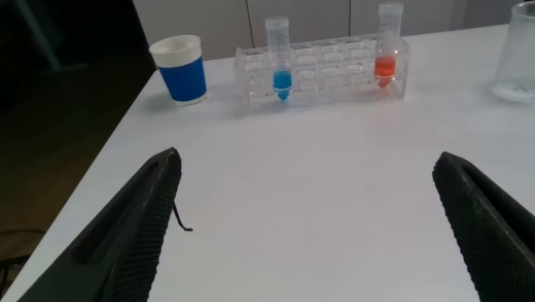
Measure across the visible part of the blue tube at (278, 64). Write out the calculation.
Physical size: about 11.1 cm
Opposite edges: (276, 16), (281, 100)
Size in the image = sqrt((281 - 276)^2 + (100 - 16)^2) = 84 px
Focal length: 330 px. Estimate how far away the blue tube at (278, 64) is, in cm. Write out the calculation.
Distance from the camera = focal length * physical size / size in the image = 330 * 11.1 / 84 = 43.6 cm
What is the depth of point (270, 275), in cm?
28.5
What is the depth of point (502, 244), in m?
0.081
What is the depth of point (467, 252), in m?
0.096
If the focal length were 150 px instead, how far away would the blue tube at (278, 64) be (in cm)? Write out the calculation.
Distance from the camera = focal length * physical size / size in the image = 150 * 11.1 / 84 = 19.8 cm
